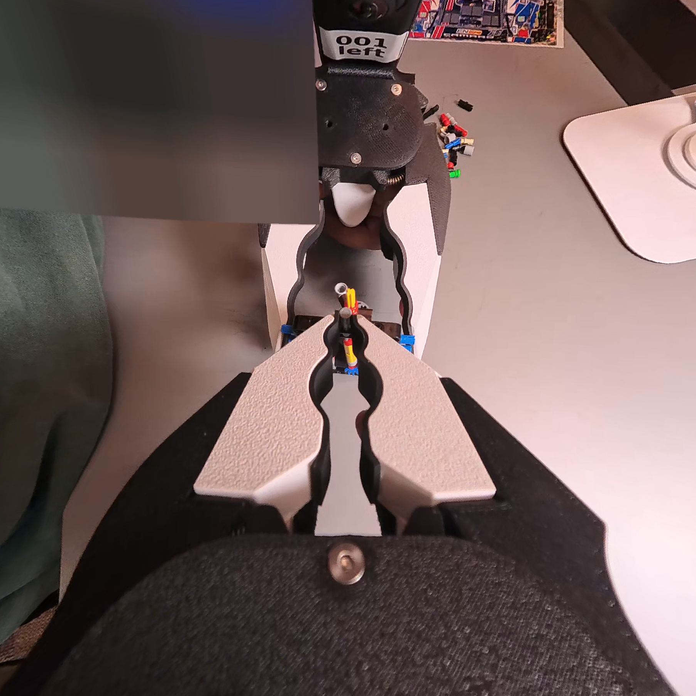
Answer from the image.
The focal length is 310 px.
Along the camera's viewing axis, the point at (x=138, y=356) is 255 mm out.
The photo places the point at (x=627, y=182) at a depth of 273 mm.
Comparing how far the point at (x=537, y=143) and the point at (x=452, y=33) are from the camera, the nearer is the point at (x=537, y=143).
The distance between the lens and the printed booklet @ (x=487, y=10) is 365 mm.
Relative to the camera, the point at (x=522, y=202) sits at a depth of 278 mm.
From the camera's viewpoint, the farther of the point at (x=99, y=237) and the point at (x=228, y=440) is the point at (x=99, y=237).
